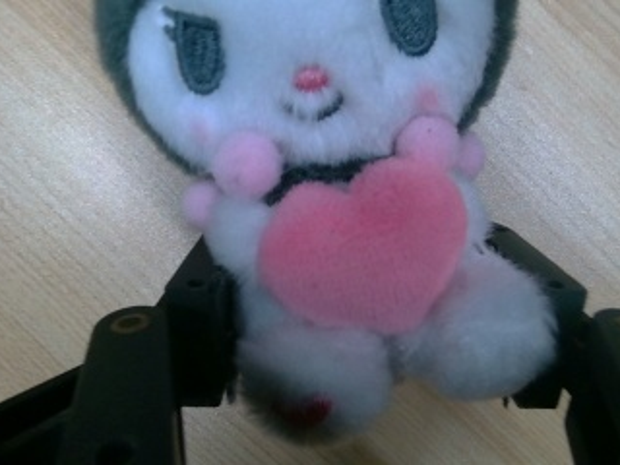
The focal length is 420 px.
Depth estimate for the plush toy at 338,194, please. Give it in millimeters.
59 mm.
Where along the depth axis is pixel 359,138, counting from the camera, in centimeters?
6.2 cm.
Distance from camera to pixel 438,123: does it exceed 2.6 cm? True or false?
True.
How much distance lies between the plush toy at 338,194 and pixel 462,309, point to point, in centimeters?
2.2 cm.
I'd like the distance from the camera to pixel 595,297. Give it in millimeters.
108 mm.
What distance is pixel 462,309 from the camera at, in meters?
0.050 m.
